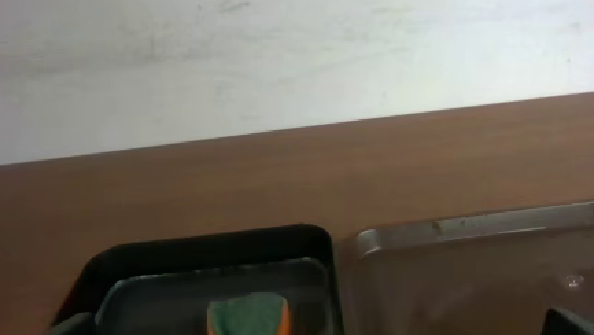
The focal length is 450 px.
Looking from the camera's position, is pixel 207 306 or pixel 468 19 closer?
pixel 207 306

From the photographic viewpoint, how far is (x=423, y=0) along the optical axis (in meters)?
0.57

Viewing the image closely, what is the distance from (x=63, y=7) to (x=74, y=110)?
13.1cm

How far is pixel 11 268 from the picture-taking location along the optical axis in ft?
1.39

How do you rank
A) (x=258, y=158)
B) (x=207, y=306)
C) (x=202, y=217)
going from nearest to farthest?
1. (x=207, y=306)
2. (x=202, y=217)
3. (x=258, y=158)

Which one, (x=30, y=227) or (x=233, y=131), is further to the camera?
(x=233, y=131)

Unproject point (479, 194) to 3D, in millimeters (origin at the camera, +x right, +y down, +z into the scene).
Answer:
(184, 27, 438)

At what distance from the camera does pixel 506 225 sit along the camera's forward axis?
375 millimetres

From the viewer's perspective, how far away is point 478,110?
620mm

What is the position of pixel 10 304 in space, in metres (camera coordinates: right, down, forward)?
(-0.239, 0.114, 0.380)

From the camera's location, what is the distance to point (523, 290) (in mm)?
315

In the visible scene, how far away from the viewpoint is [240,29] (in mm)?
575

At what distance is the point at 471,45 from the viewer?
595mm

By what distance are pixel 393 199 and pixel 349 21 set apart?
25.7 cm

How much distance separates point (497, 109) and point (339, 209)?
32.2 cm

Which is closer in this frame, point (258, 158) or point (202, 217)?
point (202, 217)

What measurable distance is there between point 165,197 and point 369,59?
31.6 cm

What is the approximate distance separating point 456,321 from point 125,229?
1.076ft

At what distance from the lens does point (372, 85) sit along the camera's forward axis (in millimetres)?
615

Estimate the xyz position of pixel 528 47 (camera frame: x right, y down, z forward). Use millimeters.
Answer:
(321, -166, 600)

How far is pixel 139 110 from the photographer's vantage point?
61.9 centimetres

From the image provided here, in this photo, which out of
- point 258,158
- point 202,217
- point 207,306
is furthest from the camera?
point 258,158

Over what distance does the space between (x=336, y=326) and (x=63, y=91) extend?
496 millimetres
